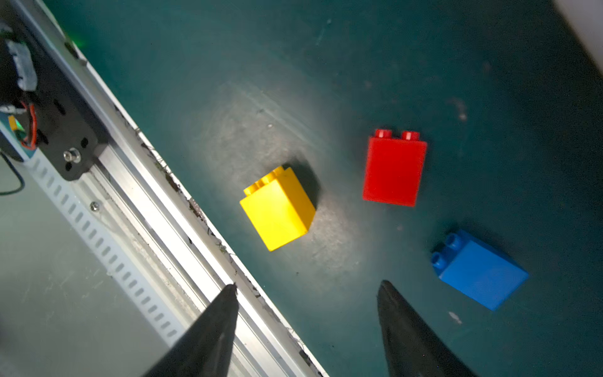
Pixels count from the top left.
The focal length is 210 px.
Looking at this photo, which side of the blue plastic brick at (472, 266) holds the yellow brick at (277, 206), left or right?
left
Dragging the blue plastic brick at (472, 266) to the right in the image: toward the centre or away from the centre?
away from the centre
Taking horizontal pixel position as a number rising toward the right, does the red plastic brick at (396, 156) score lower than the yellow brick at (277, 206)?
no
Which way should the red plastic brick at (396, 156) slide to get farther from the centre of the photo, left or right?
right
